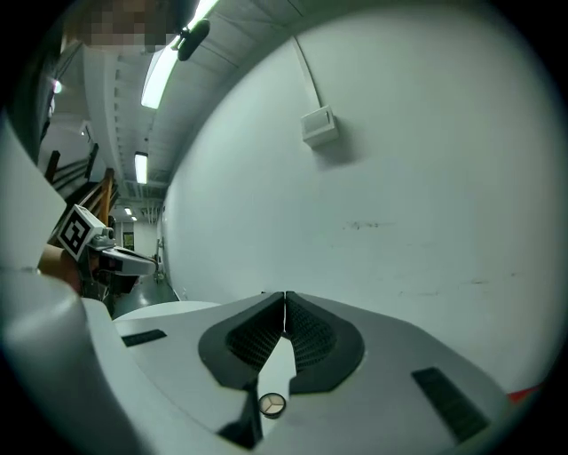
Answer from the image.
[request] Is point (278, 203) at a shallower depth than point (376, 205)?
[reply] No.
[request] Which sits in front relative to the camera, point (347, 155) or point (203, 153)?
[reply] Point (347, 155).
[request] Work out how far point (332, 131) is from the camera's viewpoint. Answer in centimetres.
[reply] 27.4 cm.
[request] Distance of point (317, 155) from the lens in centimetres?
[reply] 33.6 cm.
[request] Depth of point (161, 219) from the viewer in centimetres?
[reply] 300.7 cm.
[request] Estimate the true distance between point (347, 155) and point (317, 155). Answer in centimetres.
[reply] 8.3 cm.
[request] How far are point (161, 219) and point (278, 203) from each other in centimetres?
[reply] 430.6 cm.
